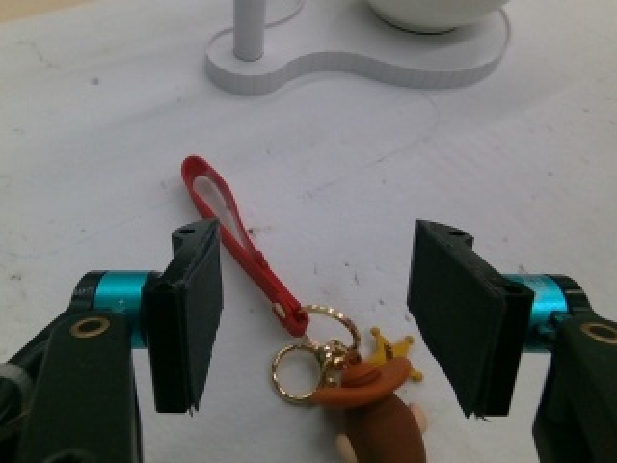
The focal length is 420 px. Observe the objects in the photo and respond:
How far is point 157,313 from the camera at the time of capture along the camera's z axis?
72mm

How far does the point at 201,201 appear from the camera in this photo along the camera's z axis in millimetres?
214

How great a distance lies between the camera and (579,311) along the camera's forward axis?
0.265ft

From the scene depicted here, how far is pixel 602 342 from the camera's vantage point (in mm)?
68

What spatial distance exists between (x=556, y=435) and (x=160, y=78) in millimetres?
280

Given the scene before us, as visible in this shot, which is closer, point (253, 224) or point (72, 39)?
point (253, 224)

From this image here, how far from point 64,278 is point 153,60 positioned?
0.555 ft

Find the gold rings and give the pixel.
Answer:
[315, 352]

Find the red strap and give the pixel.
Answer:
(240, 232)

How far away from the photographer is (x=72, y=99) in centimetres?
25.1

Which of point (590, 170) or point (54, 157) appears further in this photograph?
point (590, 170)

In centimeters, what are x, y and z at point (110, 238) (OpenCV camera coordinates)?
(-10.0, 0.3, 20.3)

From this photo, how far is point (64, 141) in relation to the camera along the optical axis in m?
0.23

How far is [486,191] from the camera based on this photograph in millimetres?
258

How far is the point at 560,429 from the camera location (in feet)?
0.23

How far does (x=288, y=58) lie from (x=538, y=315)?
24.6 centimetres

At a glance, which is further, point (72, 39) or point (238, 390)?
point (72, 39)

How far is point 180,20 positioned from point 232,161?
0.488ft

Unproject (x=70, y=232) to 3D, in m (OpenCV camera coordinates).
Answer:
(-0.120, 0.000, 0.201)
